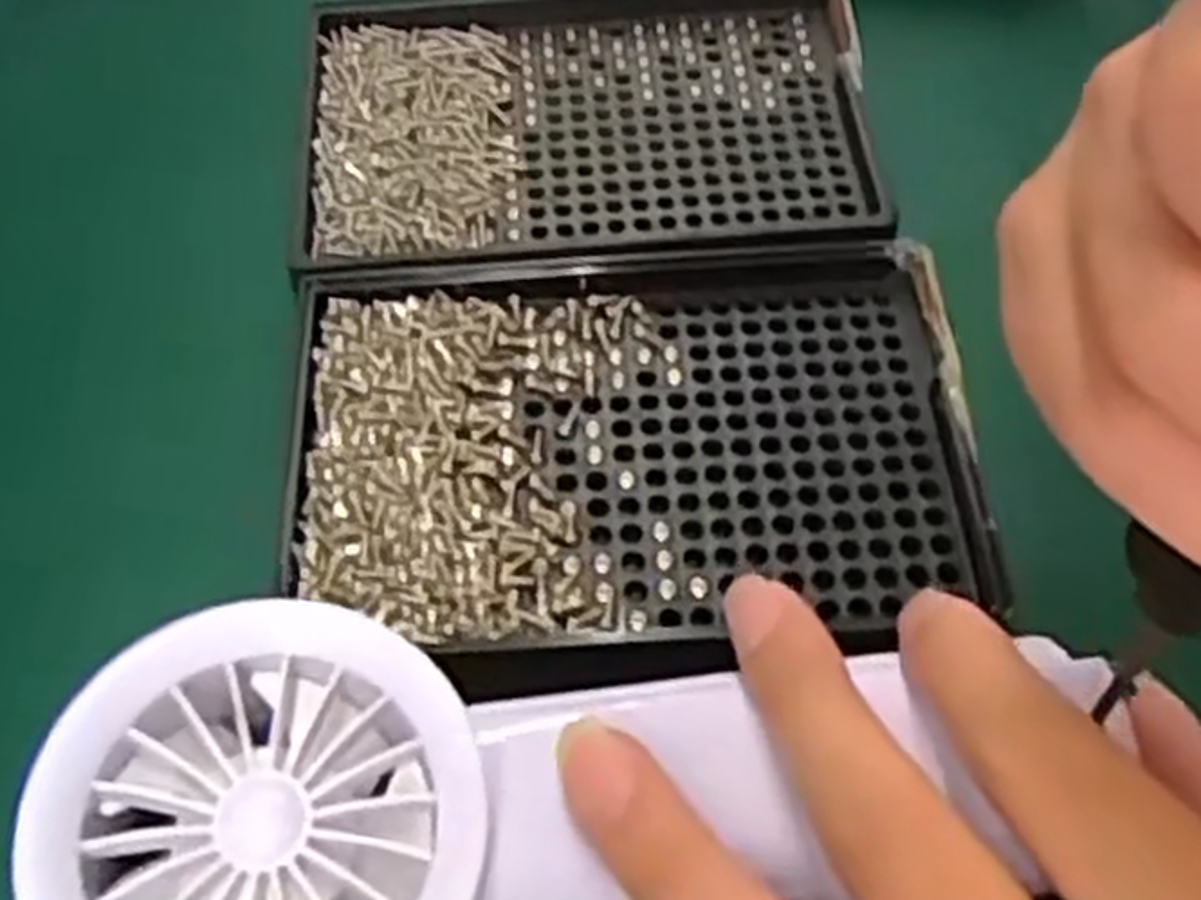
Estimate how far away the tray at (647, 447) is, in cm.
26.9
